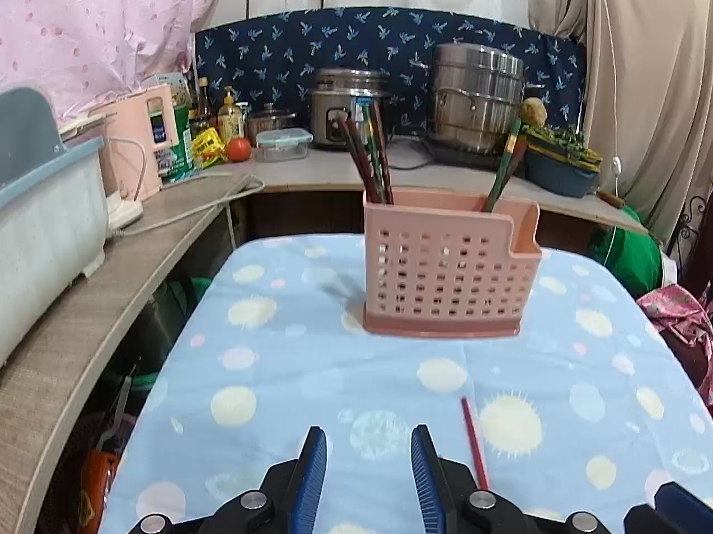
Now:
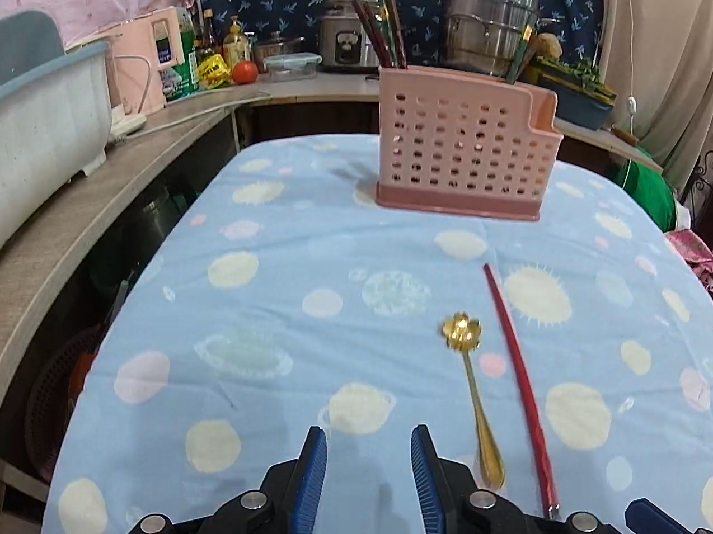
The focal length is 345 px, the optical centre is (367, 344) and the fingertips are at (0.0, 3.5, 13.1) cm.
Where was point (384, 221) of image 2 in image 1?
[370, 353]
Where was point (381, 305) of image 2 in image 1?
[366, 448]
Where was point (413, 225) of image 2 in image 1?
[397, 357]
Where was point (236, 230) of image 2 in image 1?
[233, 359]
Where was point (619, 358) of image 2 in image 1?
[584, 477]
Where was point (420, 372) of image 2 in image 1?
[400, 512]
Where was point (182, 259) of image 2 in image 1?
[185, 388]
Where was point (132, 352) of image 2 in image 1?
[148, 481]
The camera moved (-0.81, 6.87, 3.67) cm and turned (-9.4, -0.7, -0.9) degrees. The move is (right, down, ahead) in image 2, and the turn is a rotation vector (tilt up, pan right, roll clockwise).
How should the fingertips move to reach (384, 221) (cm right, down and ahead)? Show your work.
In image 1: (370, 353)
Lens distortion: too large to triangulate
Depth by eye: about 31.8 cm
Right of the camera: about 1.7 cm
Down from the camera: about -12.0 cm
Offset = (right, down, depth) - fingertips = (1.7, -12.0, 31.8) - (0.0, 3.5, 13.1) = (1.7, -15.5, 18.7) cm
Is that point where the fingertips would close? no
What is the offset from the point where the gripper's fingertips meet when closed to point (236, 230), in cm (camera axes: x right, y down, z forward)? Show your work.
In image 1: (233, 359)
Lens distortion: too large to triangulate
Depth by eye: about 30.8 cm
Right of the camera: about -12.9 cm
Down from the camera: about -11.2 cm
Offset = (right, down, depth) - fingertips = (-12.9, -11.2, 30.8) - (0.0, 3.5, 13.1) = (-12.9, -14.7, 17.7) cm
Is that point where the fingertips would close? no
